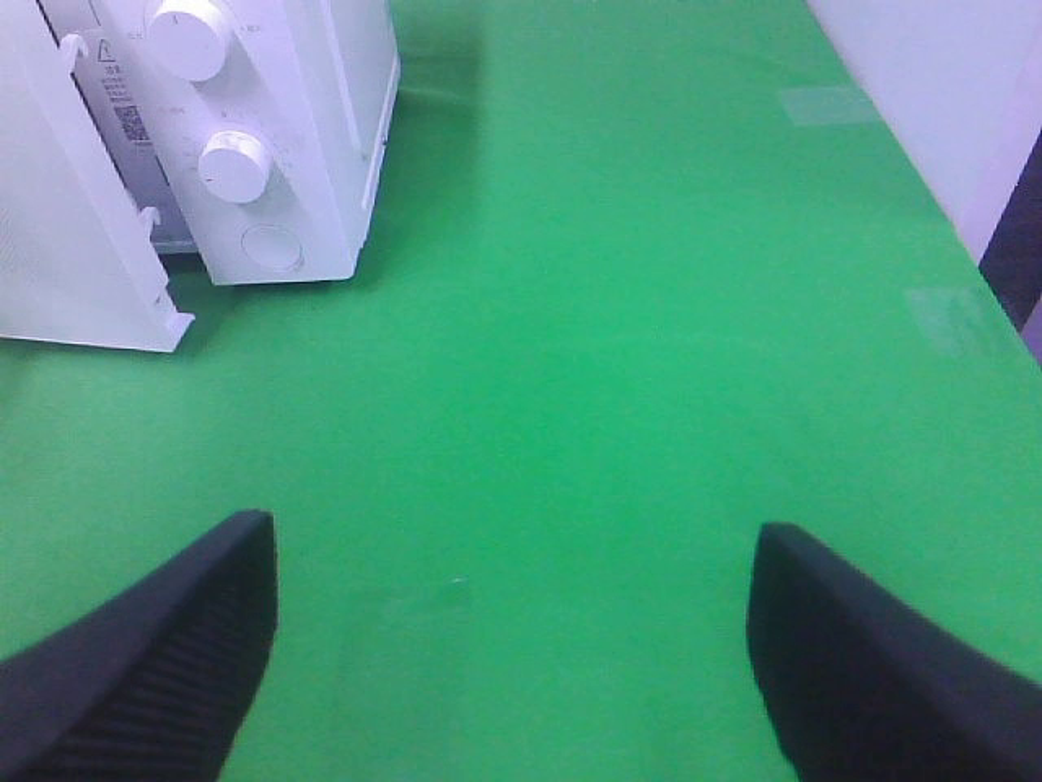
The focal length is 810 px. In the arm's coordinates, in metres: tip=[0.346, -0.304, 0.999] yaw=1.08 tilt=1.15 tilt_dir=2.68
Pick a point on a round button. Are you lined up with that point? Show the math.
Round button: at (236, 163)
Where the gripper would land if it went straight down: below the image
Offset right in the image ~ -0.155 m
Offset up in the image ~ 0.323 m
Image right, in the arm's axes = (cos(yaw), sin(yaw)) = (cos(1.08), sin(1.08)) = (0.471, 0.882)
Image up, in the arm's axes = (-sin(yaw), cos(yaw)) = (-0.882, 0.471)
Move = offset right * image right + offset up * image up = -0.155 * (0.471, 0.882) + 0.323 * (-0.882, 0.471) = (-0.358, 0.015) m
Goal = tip + move = (0.346, -0.304) + (-0.358, 0.015) = (-0.012, -0.289) m
Length of the move = sqrt((-0.358)**2 + 0.015**2) = 0.358 m
Lined up (within 0.02 m)? 0.358 >= 0.02, so no
